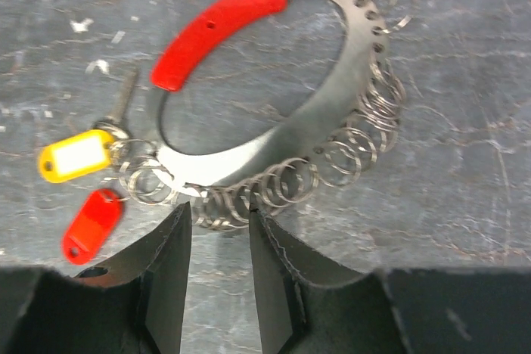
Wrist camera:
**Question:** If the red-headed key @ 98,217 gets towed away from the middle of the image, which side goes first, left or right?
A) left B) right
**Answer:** A

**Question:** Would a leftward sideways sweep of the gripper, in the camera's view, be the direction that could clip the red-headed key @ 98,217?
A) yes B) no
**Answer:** A

